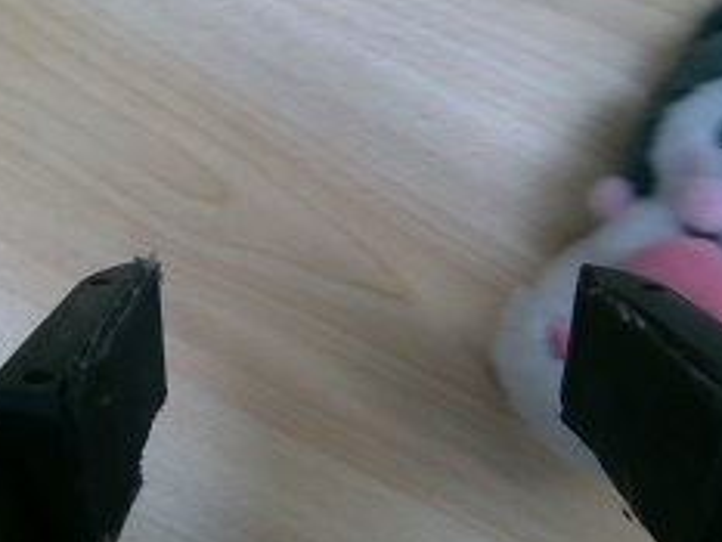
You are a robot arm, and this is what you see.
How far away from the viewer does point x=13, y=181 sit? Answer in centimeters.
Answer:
Approx. 15.1 cm
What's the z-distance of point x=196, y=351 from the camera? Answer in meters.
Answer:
Approx. 0.154 m
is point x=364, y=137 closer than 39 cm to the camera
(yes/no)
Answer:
Yes
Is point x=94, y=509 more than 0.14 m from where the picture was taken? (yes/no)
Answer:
No
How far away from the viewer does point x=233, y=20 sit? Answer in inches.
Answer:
Approx. 6.2 in
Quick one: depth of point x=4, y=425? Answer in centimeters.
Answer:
Approx. 6.3 cm
